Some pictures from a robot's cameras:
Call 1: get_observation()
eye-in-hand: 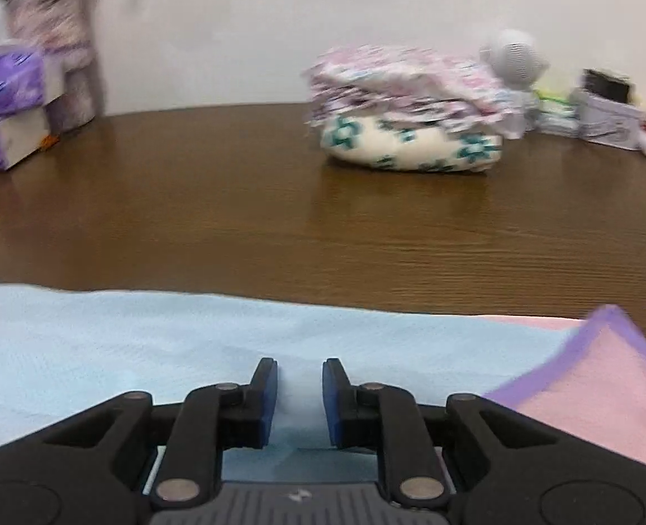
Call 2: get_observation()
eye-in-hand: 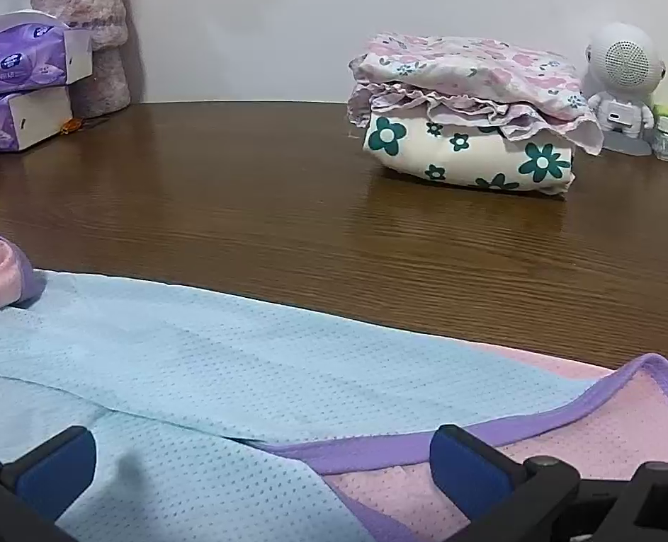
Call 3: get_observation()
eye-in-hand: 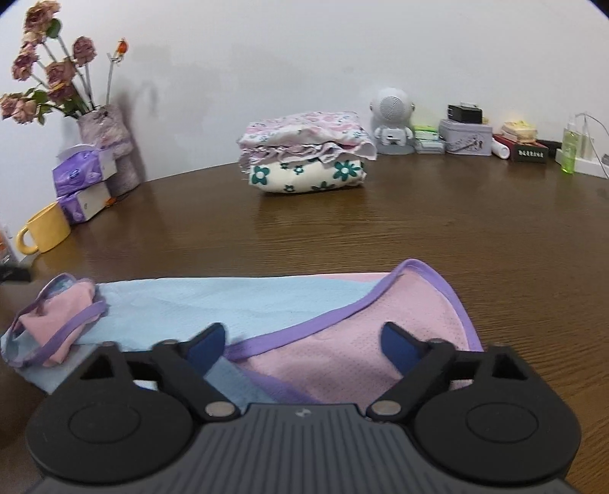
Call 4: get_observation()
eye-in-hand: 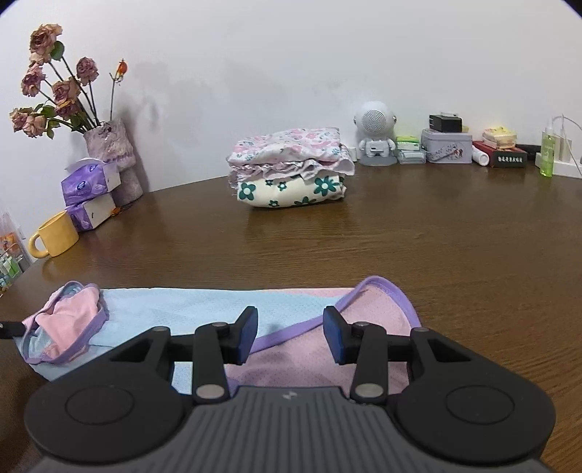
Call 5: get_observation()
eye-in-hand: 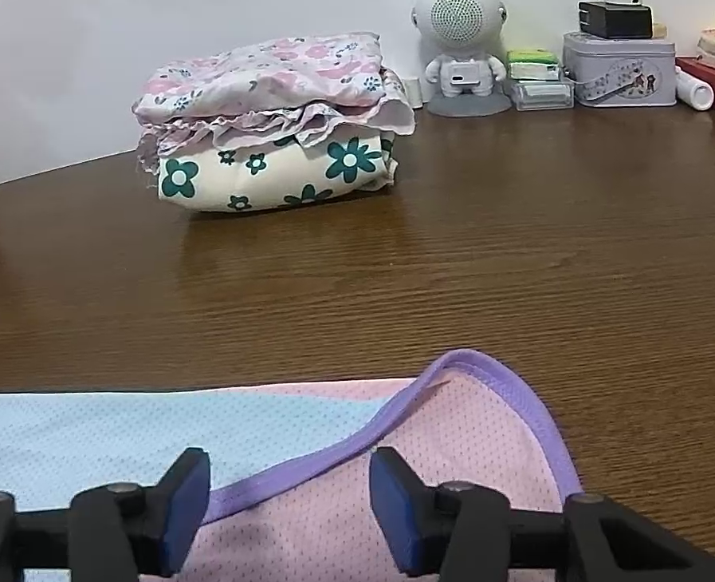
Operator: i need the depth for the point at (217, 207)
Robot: 361 mm.
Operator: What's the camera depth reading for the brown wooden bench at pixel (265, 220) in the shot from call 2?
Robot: 329 mm.
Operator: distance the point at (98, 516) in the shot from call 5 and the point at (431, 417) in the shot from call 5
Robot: 144 mm.
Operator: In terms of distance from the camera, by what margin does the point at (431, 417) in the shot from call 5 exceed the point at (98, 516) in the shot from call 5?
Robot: 128 mm.
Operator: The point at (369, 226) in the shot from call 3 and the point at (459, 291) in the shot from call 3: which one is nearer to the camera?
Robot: The point at (459, 291) in the shot from call 3.
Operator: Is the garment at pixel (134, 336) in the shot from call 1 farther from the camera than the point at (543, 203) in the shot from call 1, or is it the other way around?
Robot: The point at (543, 203) in the shot from call 1.
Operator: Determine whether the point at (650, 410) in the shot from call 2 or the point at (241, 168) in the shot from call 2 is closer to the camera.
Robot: The point at (650, 410) in the shot from call 2.
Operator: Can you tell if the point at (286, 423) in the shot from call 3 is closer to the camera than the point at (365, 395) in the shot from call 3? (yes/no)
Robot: Yes.
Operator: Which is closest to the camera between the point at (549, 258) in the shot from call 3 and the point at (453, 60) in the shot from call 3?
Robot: The point at (549, 258) in the shot from call 3.
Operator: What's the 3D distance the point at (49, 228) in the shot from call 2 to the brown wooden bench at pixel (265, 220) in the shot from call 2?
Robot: 150 mm.
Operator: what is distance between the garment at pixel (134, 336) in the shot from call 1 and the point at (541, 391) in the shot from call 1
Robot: 194 mm.
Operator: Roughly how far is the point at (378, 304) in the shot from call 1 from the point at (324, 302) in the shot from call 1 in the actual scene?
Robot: 28 mm.
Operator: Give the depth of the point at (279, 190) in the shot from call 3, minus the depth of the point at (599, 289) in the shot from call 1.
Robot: 144 mm.
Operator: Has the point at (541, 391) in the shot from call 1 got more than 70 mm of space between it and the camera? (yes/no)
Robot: Yes.
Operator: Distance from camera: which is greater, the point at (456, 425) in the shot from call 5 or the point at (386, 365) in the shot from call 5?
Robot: The point at (386, 365) in the shot from call 5.
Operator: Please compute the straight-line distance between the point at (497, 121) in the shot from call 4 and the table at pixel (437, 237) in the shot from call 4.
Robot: 490 mm.
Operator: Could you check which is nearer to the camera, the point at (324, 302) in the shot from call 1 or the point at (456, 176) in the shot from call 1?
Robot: The point at (324, 302) in the shot from call 1.
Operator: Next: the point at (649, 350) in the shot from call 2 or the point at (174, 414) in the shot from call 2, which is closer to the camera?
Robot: The point at (174, 414) in the shot from call 2.
